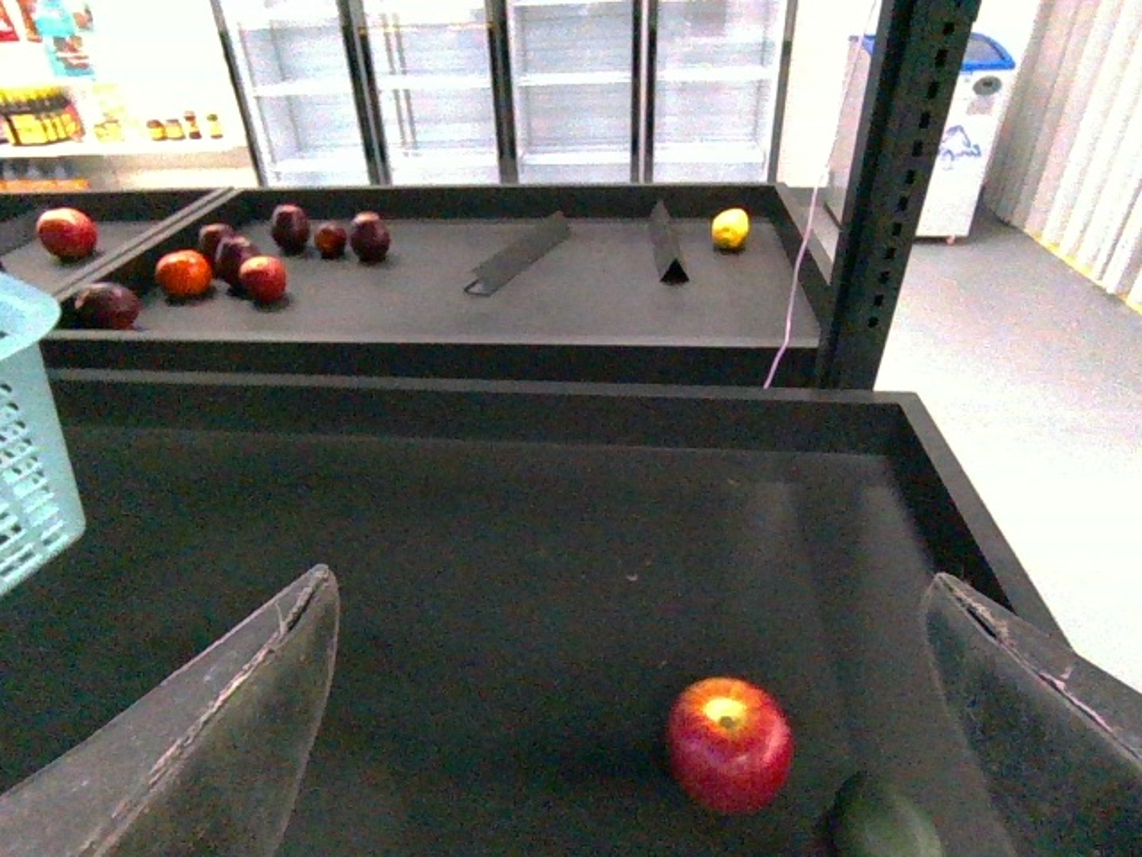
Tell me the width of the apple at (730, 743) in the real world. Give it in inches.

3.1 in.

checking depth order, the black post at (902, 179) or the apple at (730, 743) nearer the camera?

The apple.

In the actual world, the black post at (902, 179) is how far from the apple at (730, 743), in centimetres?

52.2 cm.

